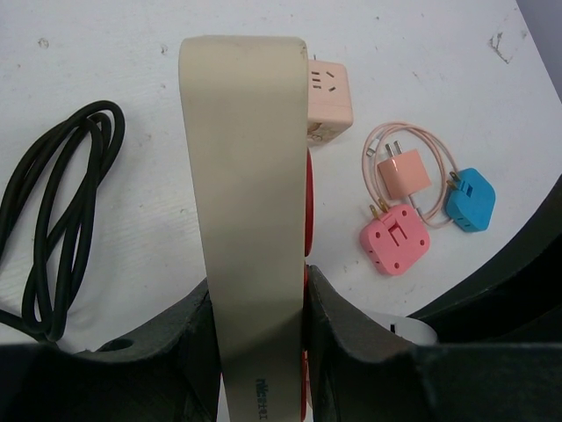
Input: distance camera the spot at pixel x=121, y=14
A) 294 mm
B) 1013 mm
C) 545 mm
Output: A
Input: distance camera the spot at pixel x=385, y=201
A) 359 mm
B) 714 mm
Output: A
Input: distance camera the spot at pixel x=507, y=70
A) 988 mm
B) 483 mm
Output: B
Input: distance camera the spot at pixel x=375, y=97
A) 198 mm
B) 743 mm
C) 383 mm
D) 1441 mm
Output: C
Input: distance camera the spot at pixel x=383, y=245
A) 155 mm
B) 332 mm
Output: B
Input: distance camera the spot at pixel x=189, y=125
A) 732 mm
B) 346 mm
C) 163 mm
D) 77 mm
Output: D
